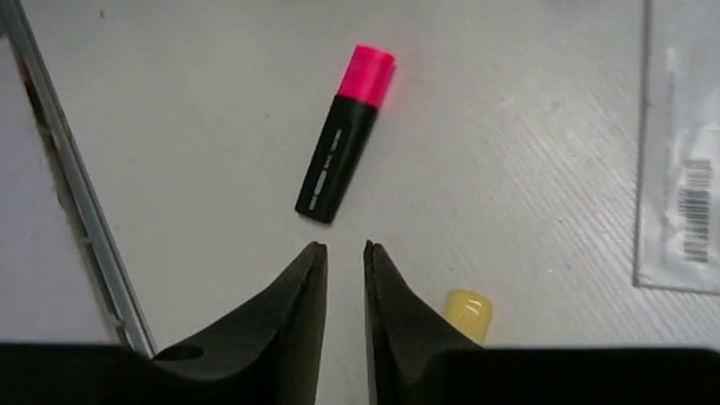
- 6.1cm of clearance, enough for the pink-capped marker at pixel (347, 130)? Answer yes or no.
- yes
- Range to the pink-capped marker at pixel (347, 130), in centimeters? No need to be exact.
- 31cm, roughly.
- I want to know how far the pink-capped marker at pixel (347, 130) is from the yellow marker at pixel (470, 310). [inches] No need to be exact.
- It's about 5in.
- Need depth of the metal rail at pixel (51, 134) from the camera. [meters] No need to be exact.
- 0.39m from the camera.
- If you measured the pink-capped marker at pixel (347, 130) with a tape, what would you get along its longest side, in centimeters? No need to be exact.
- I'd guess 11cm.
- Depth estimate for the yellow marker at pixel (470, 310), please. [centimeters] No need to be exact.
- Maybe 27cm.
